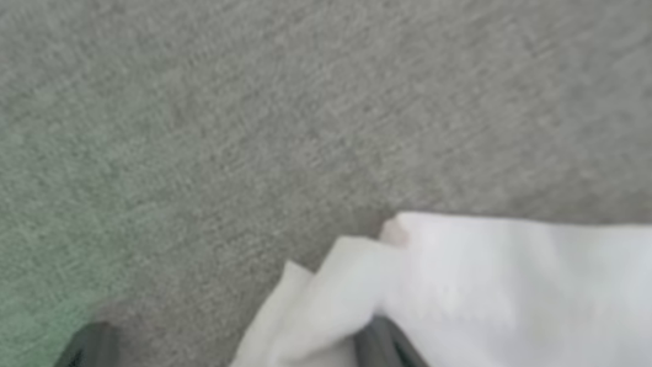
The surface at [375, 340] vs the surface at [651, 58], which is nearer the lens? -> The surface at [375, 340].
If I'm looking through this camera, how far away is the surface at [634, 49], in metres? -> Around 0.123 m.
Find the depth of the surface at [614, 293]. [metres] -> Around 0.112 m.
Give me the range from the camera to the surface at [96, 4]. [metres] -> Around 0.110 m.
I'd like the distance from the camera to the surface at [246, 352]. [metres] -> Around 0.105 m.
What is the Euclidean distance between the surface at [44, 241] and the surface at [375, 340], in metres? -> Around 0.061 m.
Is the surface at [44, 241] in excess of 0.06 m from the lens? -> Yes.
